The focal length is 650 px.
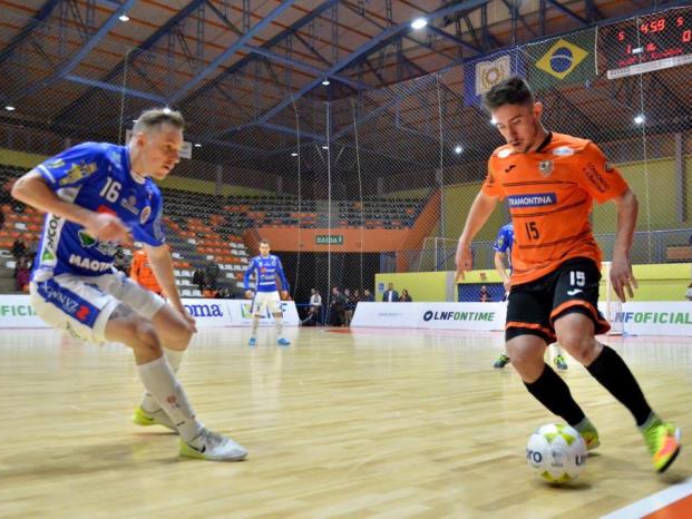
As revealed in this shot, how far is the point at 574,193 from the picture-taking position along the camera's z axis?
294cm

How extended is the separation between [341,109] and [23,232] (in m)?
9.92

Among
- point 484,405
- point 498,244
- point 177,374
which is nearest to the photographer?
point 484,405

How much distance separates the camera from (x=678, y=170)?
21494mm

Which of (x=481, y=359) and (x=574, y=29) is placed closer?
(x=481, y=359)

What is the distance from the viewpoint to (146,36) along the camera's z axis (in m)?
19.9

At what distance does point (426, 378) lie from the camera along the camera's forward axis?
624 centimetres

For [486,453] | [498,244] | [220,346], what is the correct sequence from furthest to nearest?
[220,346], [498,244], [486,453]

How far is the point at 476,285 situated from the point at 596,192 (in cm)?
1893

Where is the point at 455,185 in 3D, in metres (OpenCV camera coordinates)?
(3.81, -2.59, 22.69)

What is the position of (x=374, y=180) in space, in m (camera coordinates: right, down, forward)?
(0.99, -2.68, 22.13)

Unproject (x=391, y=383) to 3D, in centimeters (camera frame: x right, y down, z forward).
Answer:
(41, 110, 577)

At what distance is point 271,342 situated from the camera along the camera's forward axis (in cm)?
1199

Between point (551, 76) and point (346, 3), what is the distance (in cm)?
805

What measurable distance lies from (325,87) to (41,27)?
36.8 ft

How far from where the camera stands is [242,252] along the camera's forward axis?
24840 mm

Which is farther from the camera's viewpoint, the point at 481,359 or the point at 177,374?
the point at 481,359

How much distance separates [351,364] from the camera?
25.2ft

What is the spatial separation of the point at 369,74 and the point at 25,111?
460 inches

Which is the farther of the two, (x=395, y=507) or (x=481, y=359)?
(x=481, y=359)

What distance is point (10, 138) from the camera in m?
21.6

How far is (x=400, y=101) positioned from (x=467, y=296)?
24.1ft

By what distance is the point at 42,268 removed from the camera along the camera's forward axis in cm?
293
